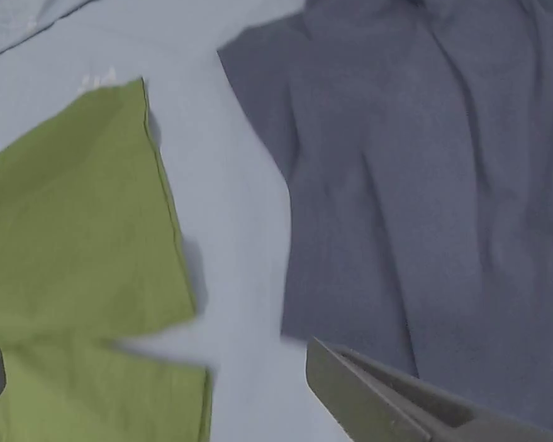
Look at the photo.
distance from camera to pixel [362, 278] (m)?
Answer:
Roughly 0.191 m.
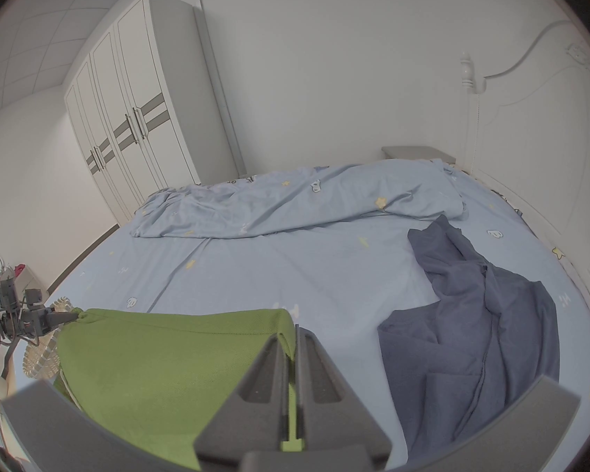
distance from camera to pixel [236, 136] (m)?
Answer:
Roughly 1.350 m.
